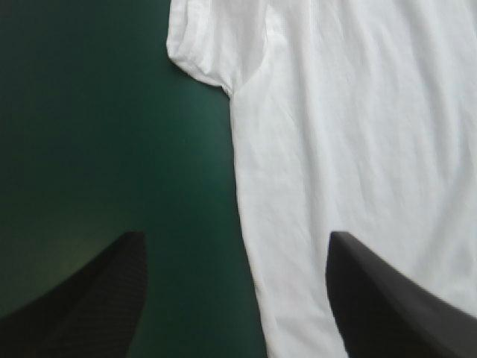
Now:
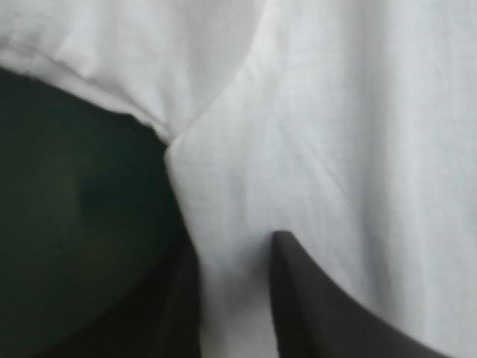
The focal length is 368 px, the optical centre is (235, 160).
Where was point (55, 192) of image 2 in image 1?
[192, 110]
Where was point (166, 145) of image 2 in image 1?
[230, 98]
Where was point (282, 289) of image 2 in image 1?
on the gripper
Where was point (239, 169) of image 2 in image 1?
[258, 105]
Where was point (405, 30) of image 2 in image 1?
[314, 62]
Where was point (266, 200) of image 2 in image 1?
[267, 118]
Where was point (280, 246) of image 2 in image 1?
on the gripper
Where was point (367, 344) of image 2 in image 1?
on the gripper
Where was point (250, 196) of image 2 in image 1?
[261, 116]
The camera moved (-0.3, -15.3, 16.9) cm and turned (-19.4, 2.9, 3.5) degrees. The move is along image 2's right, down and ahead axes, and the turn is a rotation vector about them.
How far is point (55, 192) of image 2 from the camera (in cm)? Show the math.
Same point in image 1: (192, 110)
Lens distortion: small
Corrected for the turn = (192, 110) rotated by (19.4, -2.9, -3.5) degrees = (159, -26)
Shift in y = -26 - 192 = -218 px
Pixels from centre = -26 - 160 = -186 px
Depth = (focal length * move down - pixels from centre * move ahead) / shift = (368 * (-15.3) - (-186) * 16.9) / (-218) = (-5630.4 - (-3143.4)) / (-218) = -2487 / (-218) = 11.4 cm
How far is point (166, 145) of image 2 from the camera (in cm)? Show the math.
Same point in image 1: (230, 98)
Lens distortion: small
Corrected for the turn = (230, 98) rotated by (19.4, -2.9, -3.5) degrees = (201, -43)
Shift in y = -43 - 145 = -188 px
Pixels from centre = -43 - 160 = -203 px
Depth = (focal length * move down - pixels from centre * move ahead) / shift = (368 * (-15.3) - (-203) * 16.9) / (-188) = (-5630.4 - (-3430.7)) / (-188) = -2199.7 / (-188) = 11.7 cm
